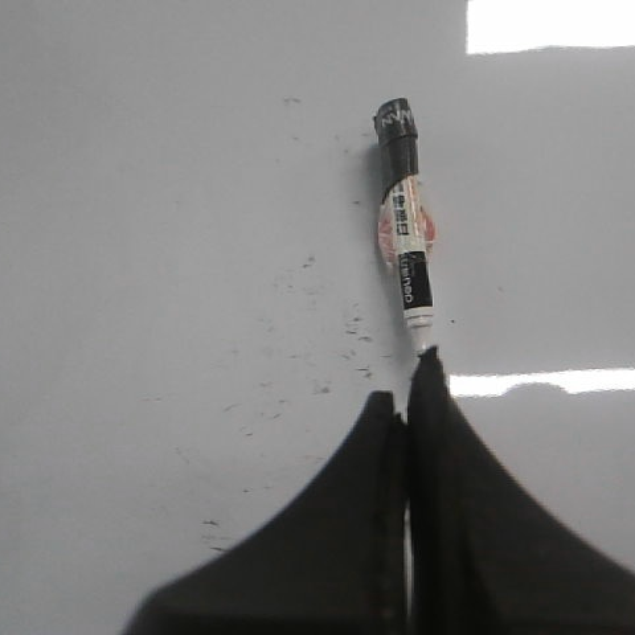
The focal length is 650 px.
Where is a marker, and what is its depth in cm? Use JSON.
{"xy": [404, 221], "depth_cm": 32.1}
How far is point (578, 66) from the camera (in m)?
0.366
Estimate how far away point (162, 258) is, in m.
0.341
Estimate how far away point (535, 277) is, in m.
0.344
